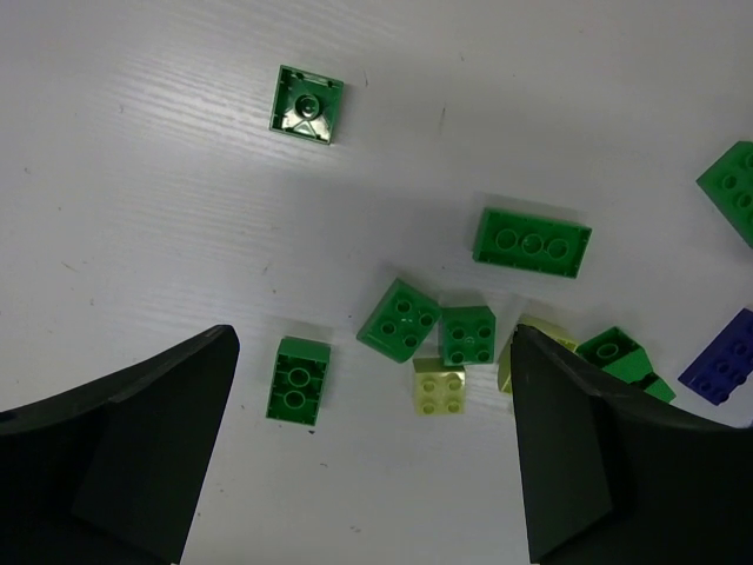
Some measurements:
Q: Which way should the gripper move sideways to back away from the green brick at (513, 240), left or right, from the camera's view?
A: left
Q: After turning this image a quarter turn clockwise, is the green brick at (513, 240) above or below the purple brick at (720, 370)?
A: above
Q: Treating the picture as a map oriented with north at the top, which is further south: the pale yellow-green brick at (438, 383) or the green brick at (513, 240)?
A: the pale yellow-green brick
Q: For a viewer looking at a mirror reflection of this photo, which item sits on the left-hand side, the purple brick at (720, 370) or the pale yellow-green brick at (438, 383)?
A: the purple brick
